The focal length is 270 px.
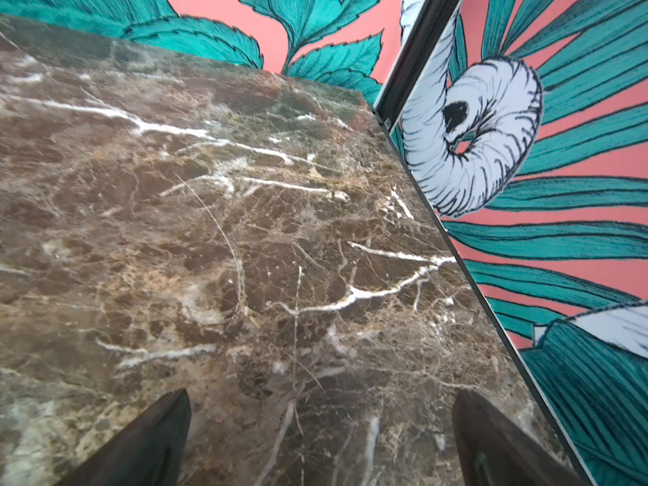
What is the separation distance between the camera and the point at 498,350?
229 millimetres

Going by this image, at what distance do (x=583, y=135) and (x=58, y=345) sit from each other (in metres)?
0.406

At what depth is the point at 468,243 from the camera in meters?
0.353

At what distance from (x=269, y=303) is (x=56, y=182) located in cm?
16.8

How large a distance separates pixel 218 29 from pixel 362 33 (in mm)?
192

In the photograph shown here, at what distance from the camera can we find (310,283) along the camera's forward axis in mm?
207

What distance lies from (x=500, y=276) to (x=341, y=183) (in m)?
0.208

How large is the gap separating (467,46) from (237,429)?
449mm

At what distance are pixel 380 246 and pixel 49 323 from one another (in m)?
0.231

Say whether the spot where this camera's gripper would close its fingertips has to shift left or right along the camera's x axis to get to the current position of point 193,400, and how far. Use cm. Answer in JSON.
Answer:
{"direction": "left", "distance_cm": 6.7}

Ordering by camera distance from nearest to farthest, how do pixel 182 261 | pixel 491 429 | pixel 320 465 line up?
pixel 491 429
pixel 320 465
pixel 182 261

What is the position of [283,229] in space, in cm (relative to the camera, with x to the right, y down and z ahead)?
(-3.4, -1.0, 22.8)

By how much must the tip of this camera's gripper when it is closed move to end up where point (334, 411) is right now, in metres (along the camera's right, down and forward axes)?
(0.009, 0.041, 0.069)

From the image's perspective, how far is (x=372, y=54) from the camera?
0.415m

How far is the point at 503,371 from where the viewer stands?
0.715 ft

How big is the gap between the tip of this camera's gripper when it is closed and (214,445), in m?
0.080

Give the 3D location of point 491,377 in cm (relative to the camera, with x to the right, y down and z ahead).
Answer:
(12.9, 9.7, 21.1)

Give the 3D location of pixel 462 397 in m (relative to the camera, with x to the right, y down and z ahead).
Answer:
(0.044, 0.046, 0.087)

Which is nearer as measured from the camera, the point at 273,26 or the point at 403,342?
the point at 403,342

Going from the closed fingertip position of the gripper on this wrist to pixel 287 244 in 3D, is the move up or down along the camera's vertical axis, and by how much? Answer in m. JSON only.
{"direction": "up", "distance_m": 0.051}

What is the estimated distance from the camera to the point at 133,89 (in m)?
0.269

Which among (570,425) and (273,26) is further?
(273,26)

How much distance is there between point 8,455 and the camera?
0.362ft

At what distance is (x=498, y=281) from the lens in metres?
0.317

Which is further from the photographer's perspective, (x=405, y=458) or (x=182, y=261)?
(x=182, y=261)

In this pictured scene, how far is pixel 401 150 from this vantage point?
471 millimetres

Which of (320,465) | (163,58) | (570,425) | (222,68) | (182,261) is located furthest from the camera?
(222,68)
